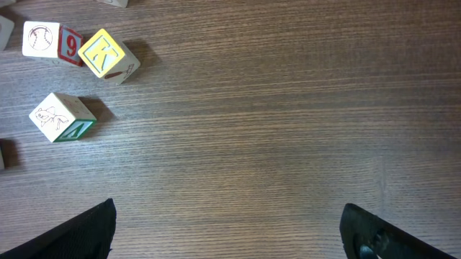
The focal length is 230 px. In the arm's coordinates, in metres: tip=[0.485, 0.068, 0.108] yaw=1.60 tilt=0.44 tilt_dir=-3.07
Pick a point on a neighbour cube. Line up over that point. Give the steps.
Neighbour cube: at (52, 42)
Going straight down, the gripper lands at: (231, 169)
Offset right in the picture ≈ -0.148 m
Offset up in the picture ≈ 0.107 m
Picture right, in the arm's axes = (cos(yaw), sin(yaw)) = (cos(1.60), sin(1.60)) = (-0.029, 1.000)
Picture up, in the arm's axes = (-sin(yaw), cos(yaw)) = (-1.000, -0.029)
Move = offset right × picture right + offset up × picture up = -0.148 × (-0.029, 1.000) + 0.107 × (-1.000, -0.029) = (-0.103, -0.151) m
Target = tip + move = (0.485, 0.068) + (-0.103, -0.151) = (0.382, -0.083) m
Length of the move = √((-0.103)² + (-0.151)²) = 0.183 m
Lined up to begin with (within 0.02 m)? 0.183 ≥ 0.02, so no
